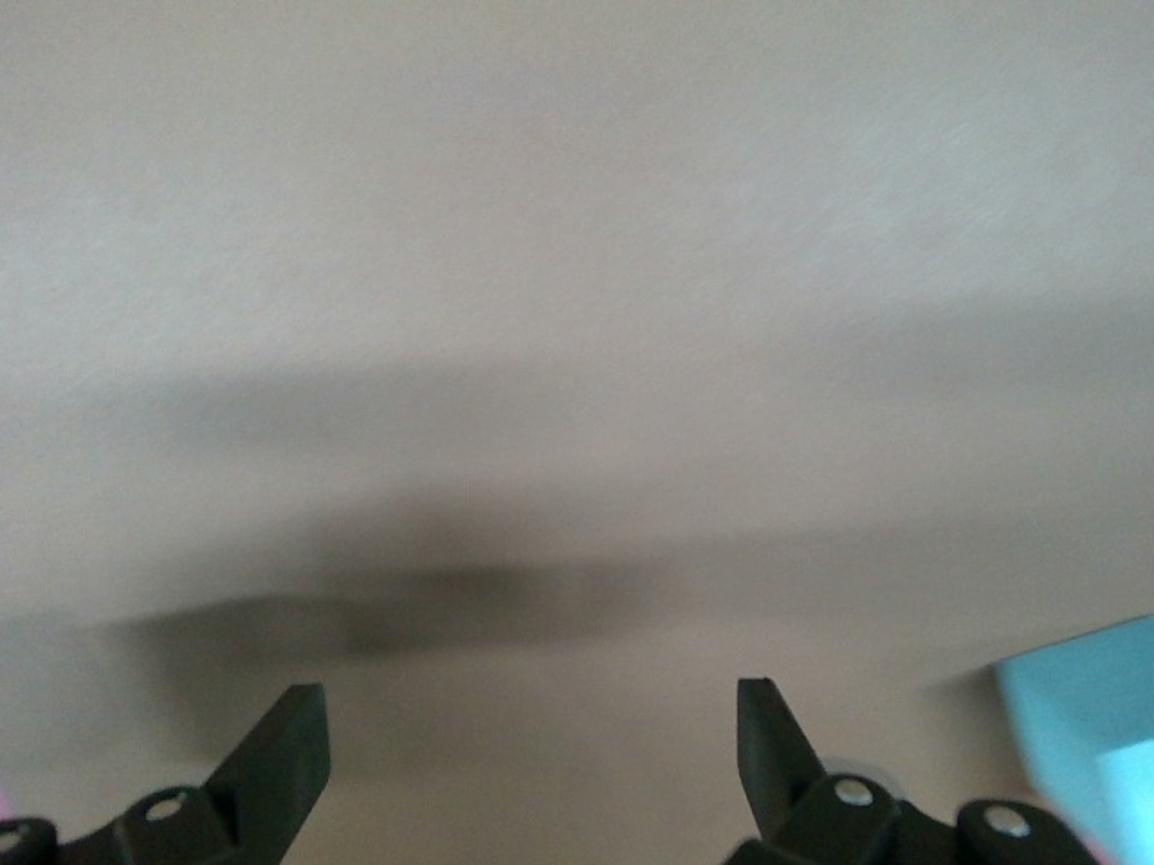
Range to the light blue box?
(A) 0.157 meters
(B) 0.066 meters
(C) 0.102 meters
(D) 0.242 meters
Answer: (D) 0.242 meters
